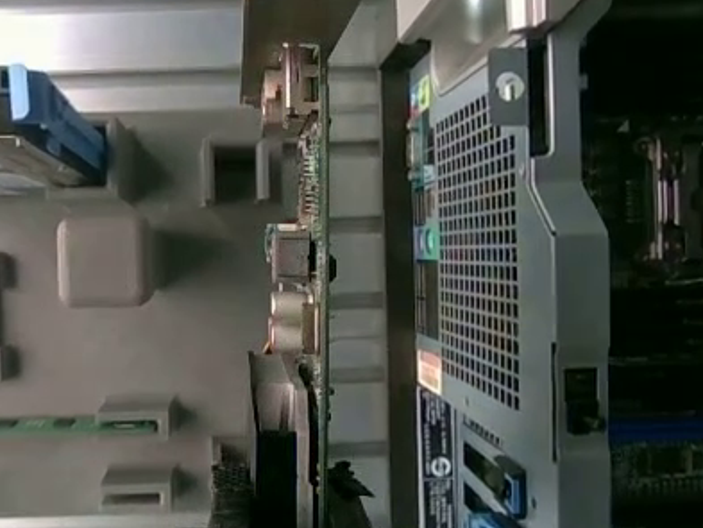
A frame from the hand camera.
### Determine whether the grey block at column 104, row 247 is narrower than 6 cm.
Yes

